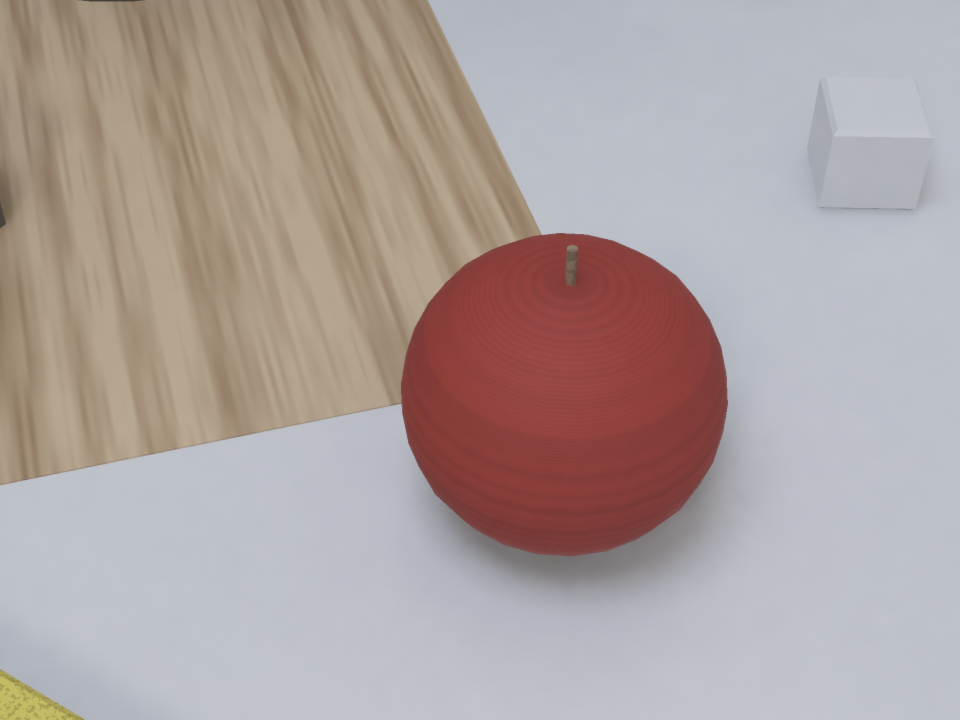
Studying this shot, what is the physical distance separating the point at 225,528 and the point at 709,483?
5.02 inches

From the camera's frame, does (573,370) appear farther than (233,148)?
No

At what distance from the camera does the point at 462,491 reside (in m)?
0.37

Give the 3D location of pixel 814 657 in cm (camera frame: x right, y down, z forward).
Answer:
(8.0, 7.2, 38.3)

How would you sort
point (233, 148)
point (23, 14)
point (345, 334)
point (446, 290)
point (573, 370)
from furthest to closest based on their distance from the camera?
point (23, 14) > point (233, 148) > point (345, 334) > point (446, 290) > point (573, 370)

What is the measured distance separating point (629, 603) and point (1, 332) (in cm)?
20.0

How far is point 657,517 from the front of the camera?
0.38 metres

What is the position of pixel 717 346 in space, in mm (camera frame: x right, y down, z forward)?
(57, -3, 382)

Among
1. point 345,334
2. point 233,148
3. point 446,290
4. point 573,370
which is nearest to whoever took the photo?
point 573,370

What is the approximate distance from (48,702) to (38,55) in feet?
0.95

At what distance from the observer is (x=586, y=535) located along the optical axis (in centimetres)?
37.1

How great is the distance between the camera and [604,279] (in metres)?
0.37

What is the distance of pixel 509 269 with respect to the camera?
0.37 m

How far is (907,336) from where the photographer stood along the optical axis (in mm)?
462

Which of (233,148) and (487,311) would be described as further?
(233,148)

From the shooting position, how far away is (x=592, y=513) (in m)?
0.36

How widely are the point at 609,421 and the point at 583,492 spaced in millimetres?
18

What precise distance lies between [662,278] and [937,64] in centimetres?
23.3

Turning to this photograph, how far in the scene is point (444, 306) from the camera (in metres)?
0.38

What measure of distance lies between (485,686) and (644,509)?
57 mm

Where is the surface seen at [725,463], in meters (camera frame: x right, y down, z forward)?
(0.066, 0.028, 0.427)

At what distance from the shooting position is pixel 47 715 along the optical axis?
0.34 metres

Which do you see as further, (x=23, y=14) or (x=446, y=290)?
(x=23, y=14)
